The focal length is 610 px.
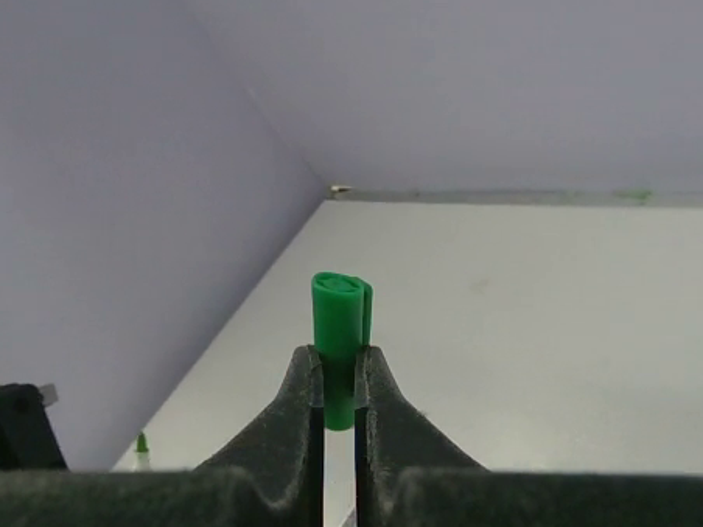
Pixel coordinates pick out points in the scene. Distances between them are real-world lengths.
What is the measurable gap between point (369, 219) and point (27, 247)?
435mm

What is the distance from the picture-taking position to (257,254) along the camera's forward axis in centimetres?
93.8

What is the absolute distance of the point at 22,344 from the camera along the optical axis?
2.421 ft

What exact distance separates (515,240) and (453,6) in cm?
24.0

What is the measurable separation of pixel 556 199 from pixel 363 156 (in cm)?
29.4

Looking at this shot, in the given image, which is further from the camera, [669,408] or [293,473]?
[669,408]

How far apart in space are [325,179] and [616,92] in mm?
513

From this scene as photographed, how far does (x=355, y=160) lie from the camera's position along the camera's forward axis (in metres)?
0.887

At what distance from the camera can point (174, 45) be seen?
82.7cm

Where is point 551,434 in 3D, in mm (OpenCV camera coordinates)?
(156, 133, 470)

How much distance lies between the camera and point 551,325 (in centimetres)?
54.5

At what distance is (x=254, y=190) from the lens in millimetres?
926

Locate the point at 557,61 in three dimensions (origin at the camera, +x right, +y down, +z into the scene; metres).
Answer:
(0.187, -0.183, 0.562)

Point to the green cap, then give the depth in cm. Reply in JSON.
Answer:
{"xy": [339, 321], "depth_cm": 13.7}

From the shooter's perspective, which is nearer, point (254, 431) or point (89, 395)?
point (254, 431)

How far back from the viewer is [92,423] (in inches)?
31.51

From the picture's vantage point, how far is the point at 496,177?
0.733m

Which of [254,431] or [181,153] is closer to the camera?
[254,431]
